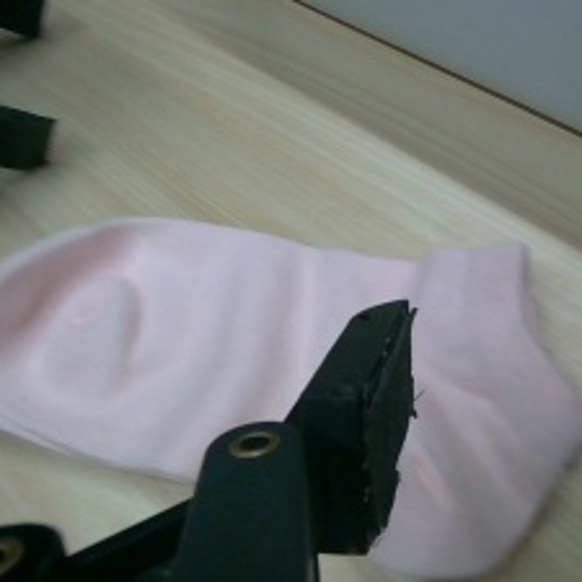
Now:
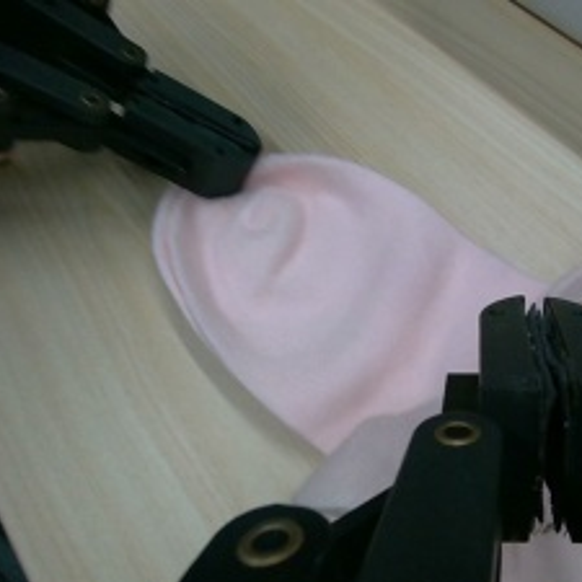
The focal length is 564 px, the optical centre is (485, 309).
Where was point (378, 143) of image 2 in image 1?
[211, 172]
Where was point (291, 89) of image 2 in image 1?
[125, 135]
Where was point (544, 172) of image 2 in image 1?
[372, 172]
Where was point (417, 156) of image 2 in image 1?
[249, 177]
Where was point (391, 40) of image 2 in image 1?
[223, 74]
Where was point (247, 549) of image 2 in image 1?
on the gripper
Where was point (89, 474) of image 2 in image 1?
out of view
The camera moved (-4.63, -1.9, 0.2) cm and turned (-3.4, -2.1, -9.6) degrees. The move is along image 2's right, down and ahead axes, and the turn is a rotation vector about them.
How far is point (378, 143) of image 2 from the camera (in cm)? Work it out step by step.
In image 1: (211, 172)
Lens distortion: small
With the camera's turn undone = (211, 172) rotated by (3.4, 2.1, 9.6) degrees = (261, 96)
Disparity in x = 261 - 378 = -117 px
Pixels from centre = 261 - 485 = -224 px
Depth = (focal length * move right - pixels from centre * move ahead) / disparity = (564 * (-4.63) - (-224) * 0.2) / (-117) = (-2611.32 - (-44.8)) / (-117) = -2566.52 / (-117) = 21.9 cm
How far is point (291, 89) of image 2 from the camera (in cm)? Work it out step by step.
In image 1: (125, 135)
Lens distortion: small
With the camera's turn undone = (125, 135) rotated by (3.4, 2.1, 9.6) degrees = (182, 45)
Disparity in x = 182 - 291 = -109 px
Pixels from centre = 182 - 485 = -303 px
Depth = (focal length * move right - pixels from centre * move ahead) / disparity = (564 * (-4.63) - (-303) * 0.2) / (-109) = (-2611.32 - (-60.6)) / (-109) = -2550.72 / (-109) = 23.4 cm
